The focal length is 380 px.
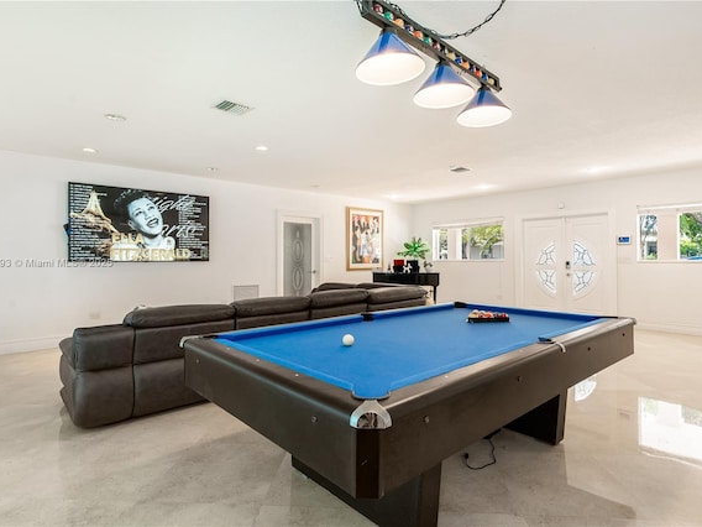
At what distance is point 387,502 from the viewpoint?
5.02 ft

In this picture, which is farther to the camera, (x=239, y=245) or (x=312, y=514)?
(x=239, y=245)

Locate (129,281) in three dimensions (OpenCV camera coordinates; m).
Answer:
(-3.12, 0.25, 5.35)

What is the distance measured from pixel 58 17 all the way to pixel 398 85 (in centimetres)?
206

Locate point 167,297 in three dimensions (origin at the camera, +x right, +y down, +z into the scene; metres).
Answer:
(-2.74, 0.51, 5.69)

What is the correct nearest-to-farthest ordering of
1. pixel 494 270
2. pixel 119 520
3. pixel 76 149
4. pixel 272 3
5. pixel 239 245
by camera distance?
1. pixel 119 520
2. pixel 272 3
3. pixel 76 149
4. pixel 239 245
5. pixel 494 270

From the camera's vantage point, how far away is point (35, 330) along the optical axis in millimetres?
4703

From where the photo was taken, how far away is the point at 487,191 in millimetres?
7356

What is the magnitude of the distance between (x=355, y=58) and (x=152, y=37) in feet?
3.93

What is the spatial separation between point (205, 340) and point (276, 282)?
17.0 feet

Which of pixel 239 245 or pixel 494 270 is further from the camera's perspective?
pixel 494 270

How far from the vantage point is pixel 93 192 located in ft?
16.3

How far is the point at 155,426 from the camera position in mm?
2567

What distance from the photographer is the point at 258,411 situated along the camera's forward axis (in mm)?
1245

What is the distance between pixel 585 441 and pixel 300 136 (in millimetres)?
3545

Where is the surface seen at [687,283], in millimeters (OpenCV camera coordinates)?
(4875, 293, 5531)

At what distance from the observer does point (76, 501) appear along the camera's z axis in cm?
175

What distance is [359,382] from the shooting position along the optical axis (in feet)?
4.00

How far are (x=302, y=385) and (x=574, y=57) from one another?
8.68 feet

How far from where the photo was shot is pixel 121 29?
2.11 m

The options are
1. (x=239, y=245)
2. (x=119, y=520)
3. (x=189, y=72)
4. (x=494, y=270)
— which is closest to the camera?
(x=119, y=520)

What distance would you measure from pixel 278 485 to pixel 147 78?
2.76m

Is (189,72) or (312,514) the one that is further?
(189,72)
